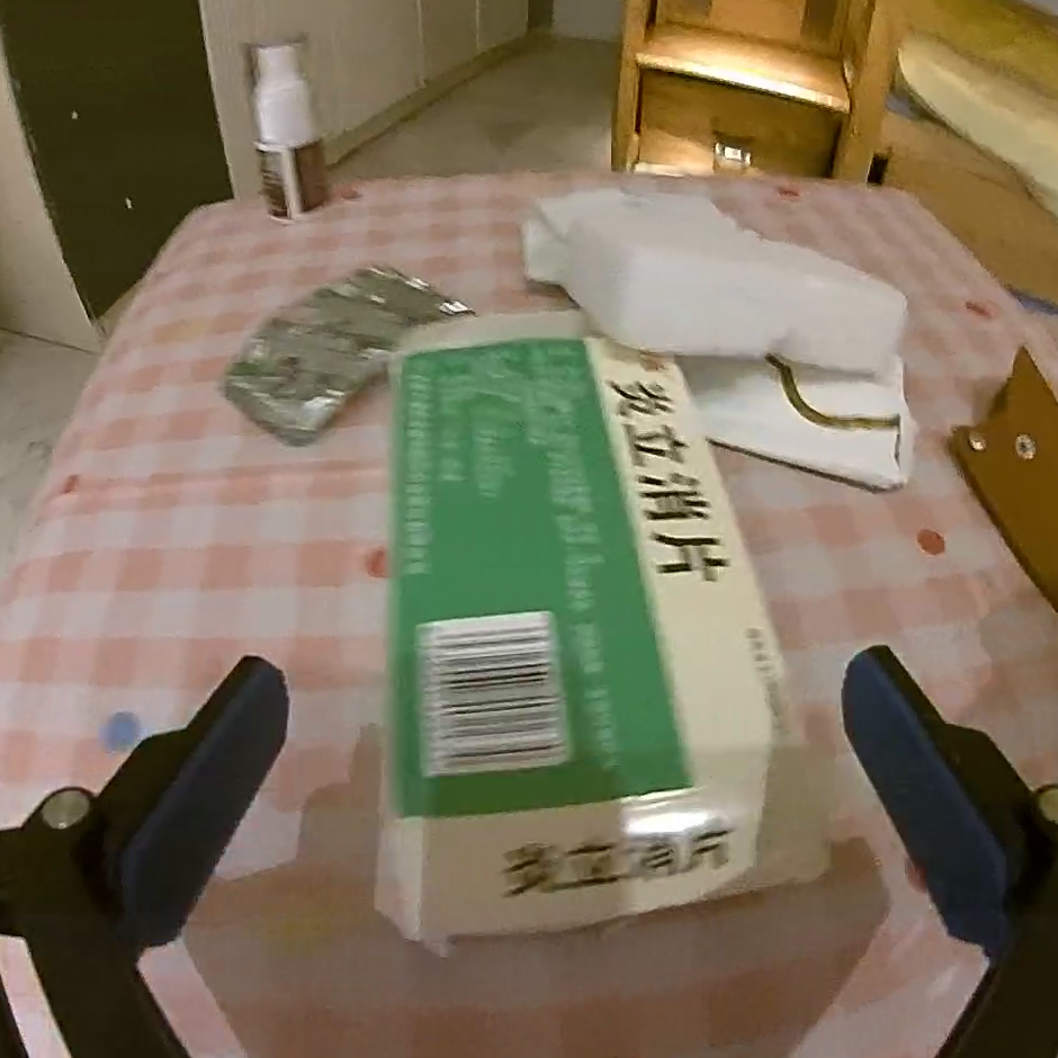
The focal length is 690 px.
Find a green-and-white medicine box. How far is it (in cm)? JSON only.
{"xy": [568, 615], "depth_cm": 14.0}
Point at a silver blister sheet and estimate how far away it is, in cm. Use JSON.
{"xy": [329, 353], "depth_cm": 21.8}
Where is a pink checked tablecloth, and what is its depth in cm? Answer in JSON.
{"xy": [208, 525], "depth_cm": 18.3}
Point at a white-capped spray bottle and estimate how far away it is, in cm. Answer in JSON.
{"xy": [284, 134], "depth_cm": 27.8}
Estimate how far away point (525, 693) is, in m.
0.13
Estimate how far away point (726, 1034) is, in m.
0.10
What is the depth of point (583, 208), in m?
0.29
